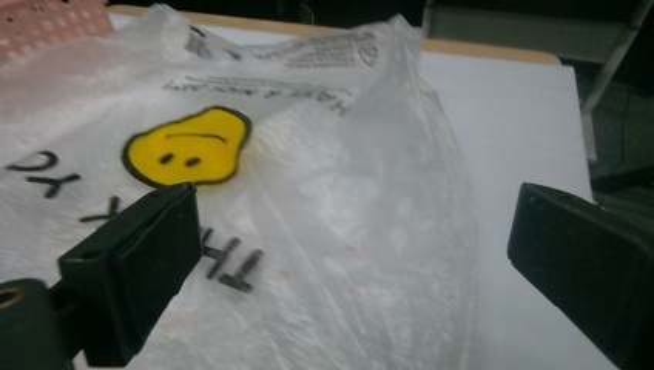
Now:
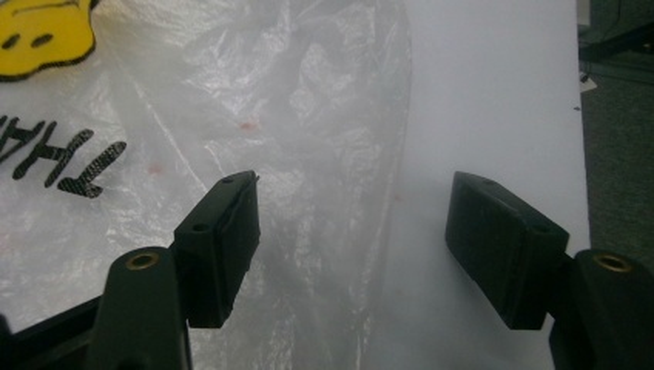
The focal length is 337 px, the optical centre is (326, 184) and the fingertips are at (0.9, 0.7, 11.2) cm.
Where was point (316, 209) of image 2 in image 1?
[413, 321]
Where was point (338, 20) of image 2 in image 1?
[420, 179]
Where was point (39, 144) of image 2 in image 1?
[200, 244]
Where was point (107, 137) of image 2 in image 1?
[250, 245]
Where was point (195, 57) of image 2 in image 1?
[309, 190]
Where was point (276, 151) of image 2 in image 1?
[376, 272]
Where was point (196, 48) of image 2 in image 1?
[310, 183]
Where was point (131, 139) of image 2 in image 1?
[268, 248]
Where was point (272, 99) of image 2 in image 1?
[371, 230]
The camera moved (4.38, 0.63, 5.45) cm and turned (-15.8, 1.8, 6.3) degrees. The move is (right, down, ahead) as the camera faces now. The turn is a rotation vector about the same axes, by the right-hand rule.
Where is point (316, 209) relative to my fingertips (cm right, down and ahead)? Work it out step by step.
Same point in image 1: (413, 321)
Lens distortion: small
Without the rotation = (413, 321) rotated by (15.8, -1.8, -6.3) degrees = (405, 212)
Shift in x = 405 - 316 = 89 px
Pixels from centre = 405 - 326 = 79 px
Depth = (focal length * move right - pixels from centre * move ahead) / shift = (337 * 4.38 - 79 * 5.45) / 89 = (1476.06 - 430.55) / 89 = 1045.51 / 89 = 11.7 cm
Right of the camera = (x - centre x) * depth / focal length = (316 - 326) * 11.7 / 337 = -0.3 cm
Down from the camera = (y - centre y) * depth / focal length = (209 - 184) * 11.7 / 337 = 0.9 cm
From the fingertips = (right, down, depth) - fingertips = (-0.3, 0.9, 11.7) - (0.9, 0.7, 11.2) = (-1.2, 0.2, 0.5) cm
Between the fingers? yes
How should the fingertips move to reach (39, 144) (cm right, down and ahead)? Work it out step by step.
Same point in image 1: (200, 244)
Lens distortion: small
Without the rotation = (200, 244) rotated by (15.8, -1.8, -6.3) degrees = (192, 165)
Shift in x = 192 - 39 = 153 px
Pixels from centre = 192 - 326 = -134 px
Depth = (focal length * move right - pixels from centre * move ahead) / shift = (337 * 4.38 - (-134) * 5.45) / 153 = (1476.06 - (-730.3)) / 153 = 2206.36 / 153 = 14.4 cm
Right of the camera ≈ -12.4 cm
Down from the camera ≈ -1.8 cm
From the fingertips = (right, down, depth) - fingertips = (-12.4, -1.8, 14.4) - (0.9, 0.7, 11.2) = (-13.3, -2.5, 3.2) cm
Between the fingers? no
